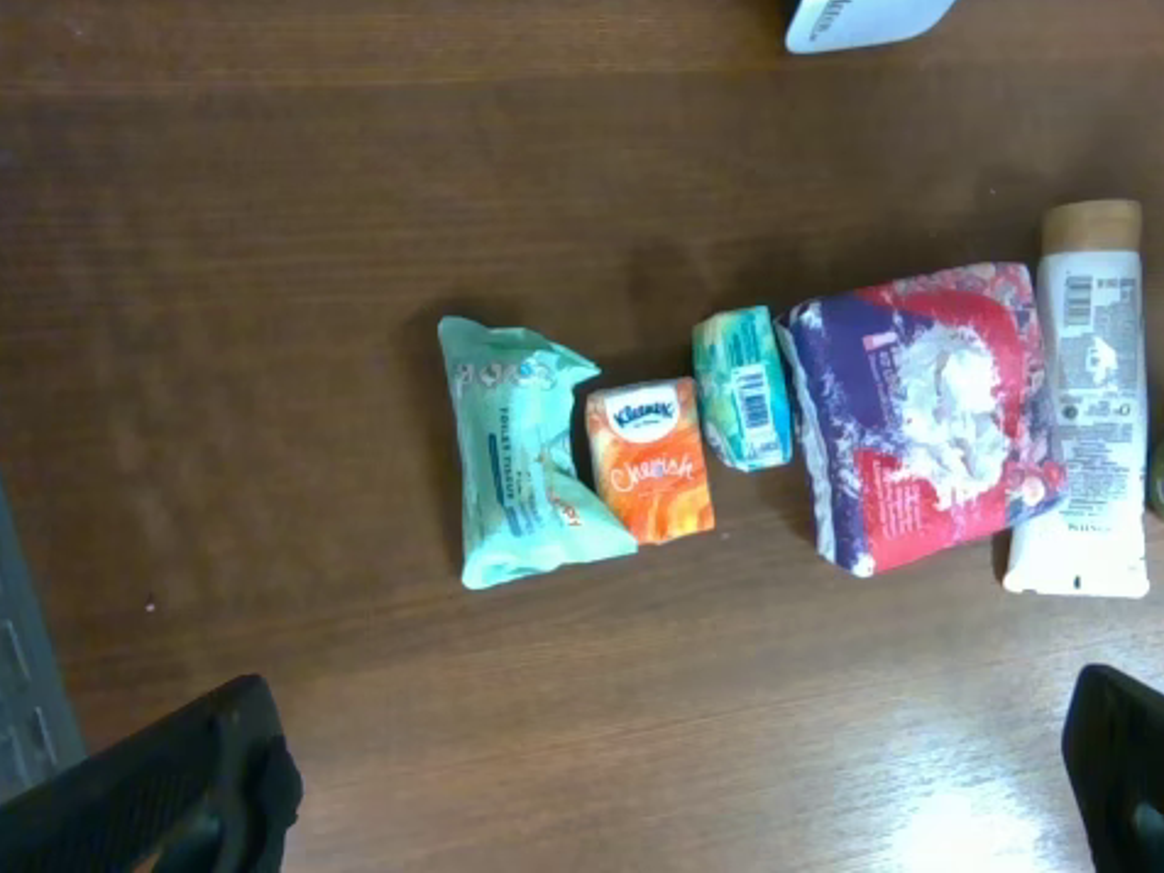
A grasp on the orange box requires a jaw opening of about 2.1 inches.
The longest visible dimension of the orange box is 3.0 inches.
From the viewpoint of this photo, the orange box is 15.1 inches away.
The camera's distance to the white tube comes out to 17.1 inches.
